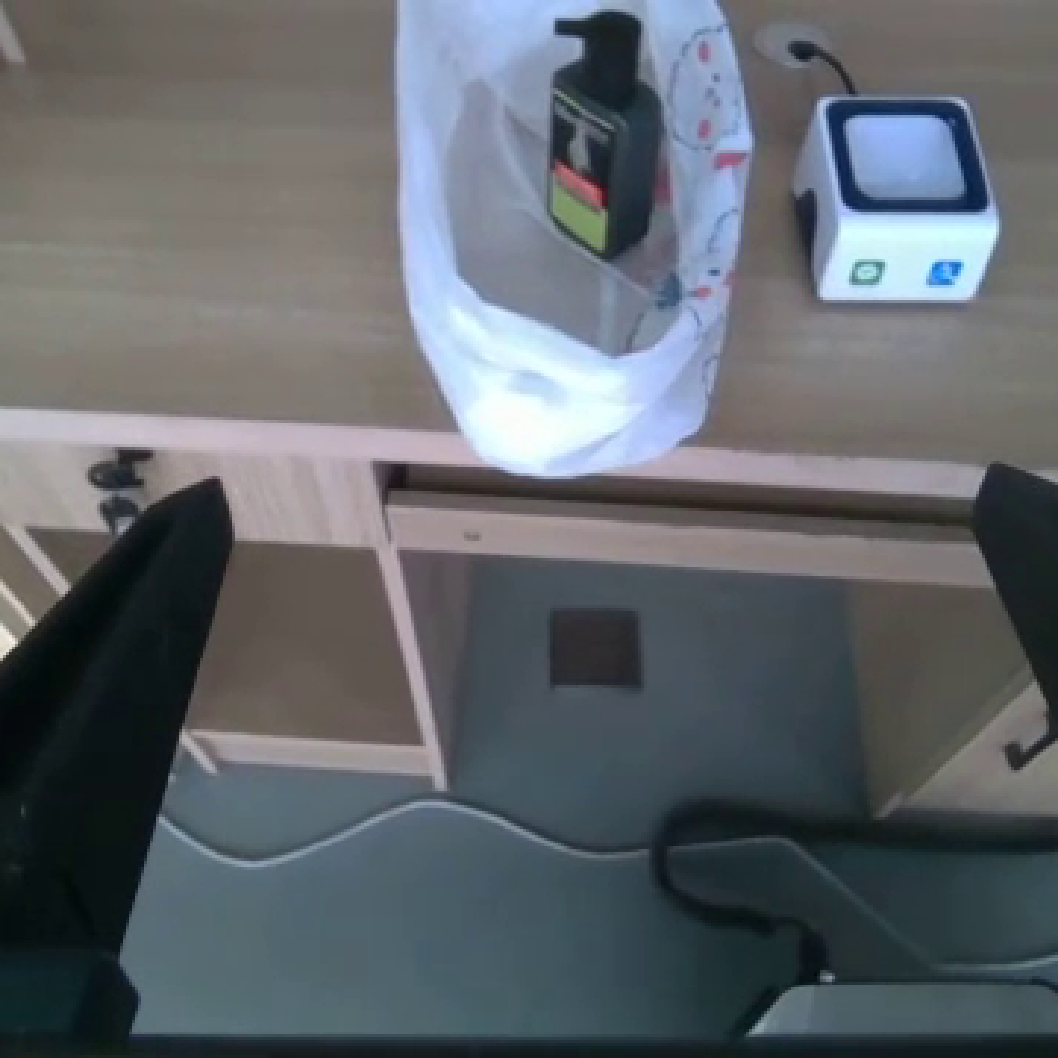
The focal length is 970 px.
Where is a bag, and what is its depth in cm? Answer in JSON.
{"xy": [553, 354], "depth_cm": 41.9}
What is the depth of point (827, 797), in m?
1.101
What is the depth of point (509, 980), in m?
1.005
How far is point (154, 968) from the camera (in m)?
1.017
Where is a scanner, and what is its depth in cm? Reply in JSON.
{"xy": [897, 192], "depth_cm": 52.0}
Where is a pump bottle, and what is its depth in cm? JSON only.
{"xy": [606, 148], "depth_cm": 50.8}
